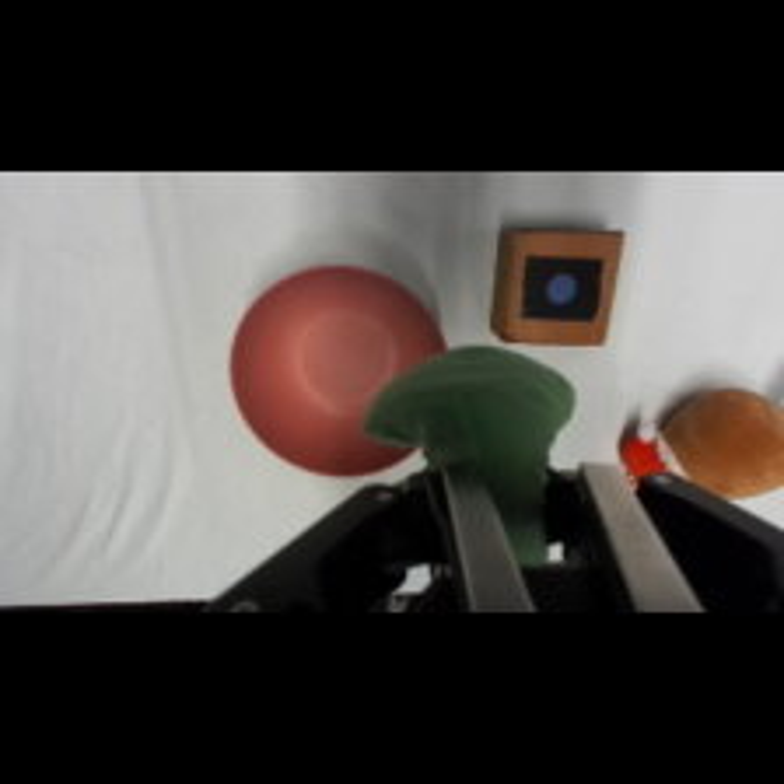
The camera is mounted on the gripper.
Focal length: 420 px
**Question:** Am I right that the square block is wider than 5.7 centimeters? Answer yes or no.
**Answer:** yes

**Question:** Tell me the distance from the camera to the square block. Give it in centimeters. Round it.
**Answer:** 33 centimeters

